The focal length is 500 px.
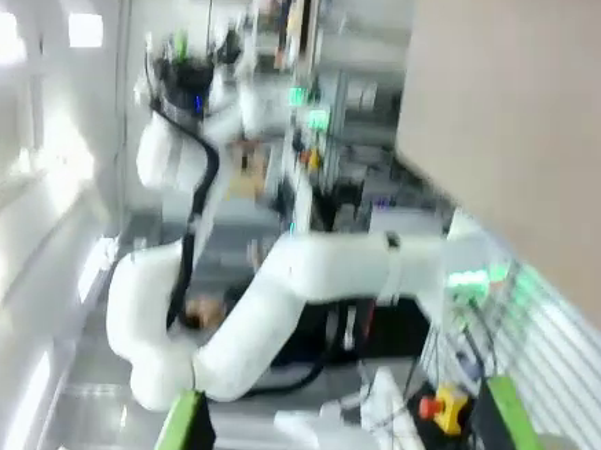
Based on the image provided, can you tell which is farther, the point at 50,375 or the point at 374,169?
the point at 50,375

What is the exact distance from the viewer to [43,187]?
3.305 m

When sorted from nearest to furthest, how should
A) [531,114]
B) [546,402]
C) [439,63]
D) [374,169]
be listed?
[531,114], [546,402], [439,63], [374,169]

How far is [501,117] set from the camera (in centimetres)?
62.2

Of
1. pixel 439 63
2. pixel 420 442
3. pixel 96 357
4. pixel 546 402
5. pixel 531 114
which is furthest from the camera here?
pixel 96 357

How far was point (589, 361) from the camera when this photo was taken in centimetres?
59.3

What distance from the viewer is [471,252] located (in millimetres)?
885

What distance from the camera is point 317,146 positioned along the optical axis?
229.9 cm

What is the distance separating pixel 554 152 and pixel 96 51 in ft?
14.503

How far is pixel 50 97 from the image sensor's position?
322.8 cm

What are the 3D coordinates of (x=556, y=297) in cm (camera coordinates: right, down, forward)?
(39.3, 10.8, 68.6)

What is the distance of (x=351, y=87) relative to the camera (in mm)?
2372

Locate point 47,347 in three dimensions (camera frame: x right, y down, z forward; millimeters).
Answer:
(-1954, 912, 3386)

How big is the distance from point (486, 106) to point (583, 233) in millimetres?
274

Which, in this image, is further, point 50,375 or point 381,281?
point 50,375

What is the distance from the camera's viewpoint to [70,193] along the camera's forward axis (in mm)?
3871

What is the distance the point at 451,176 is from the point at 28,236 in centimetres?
309.8

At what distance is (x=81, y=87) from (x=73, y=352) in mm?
2230

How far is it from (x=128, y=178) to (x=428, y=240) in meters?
5.257

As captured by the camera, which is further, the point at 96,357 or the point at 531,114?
the point at 96,357

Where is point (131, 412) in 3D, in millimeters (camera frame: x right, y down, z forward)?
(-1231, 1330, 3252)

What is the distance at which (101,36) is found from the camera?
13.560 ft

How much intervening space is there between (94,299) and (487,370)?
434.8cm
